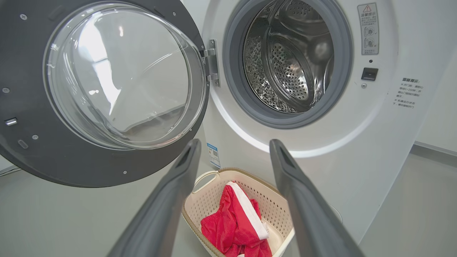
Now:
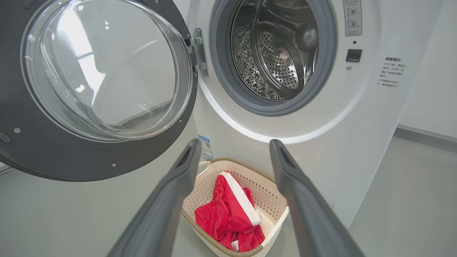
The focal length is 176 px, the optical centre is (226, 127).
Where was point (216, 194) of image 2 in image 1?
[223, 205]
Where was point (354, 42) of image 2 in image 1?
[370, 61]
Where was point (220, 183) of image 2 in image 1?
[227, 193]
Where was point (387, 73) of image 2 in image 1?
[403, 94]
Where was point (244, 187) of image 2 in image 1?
[251, 199]
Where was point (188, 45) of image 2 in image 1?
[202, 56]
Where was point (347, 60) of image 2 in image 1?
[363, 78]
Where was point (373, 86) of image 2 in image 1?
[389, 105]
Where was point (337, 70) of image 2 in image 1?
[352, 87]
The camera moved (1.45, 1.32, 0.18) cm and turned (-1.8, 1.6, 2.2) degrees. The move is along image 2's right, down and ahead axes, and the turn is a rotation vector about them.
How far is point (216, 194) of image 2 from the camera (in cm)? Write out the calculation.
Match in image 1: (223, 205)
Lens distortion: small
Corrected for the turn = (223, 205) rotated by (1.8, -1.6, -2.2) degrees = (221, 199)
Parallax in x = 221 − 216 = 5 px, too small to triangulate
Depth ≈ 52.9 cm
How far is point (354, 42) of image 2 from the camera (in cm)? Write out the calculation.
Match in image 1: (370, 61)
Lens distortion: too large to triangulate
Depth ≈ 28.2 cm
